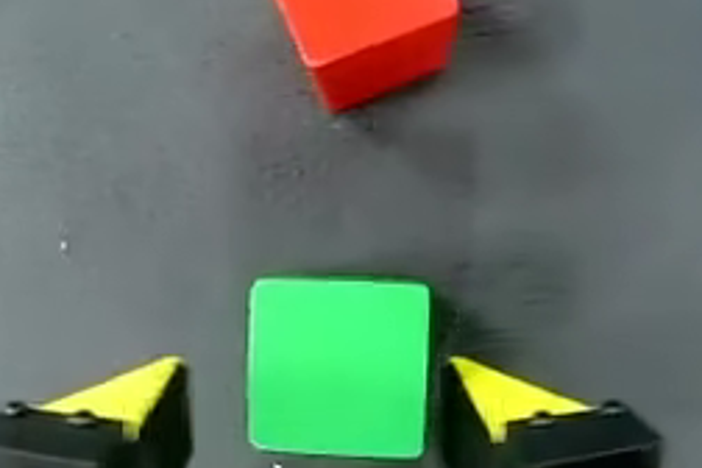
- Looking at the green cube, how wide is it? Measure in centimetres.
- 3 centimeters
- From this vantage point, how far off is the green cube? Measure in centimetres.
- 9 centimeters
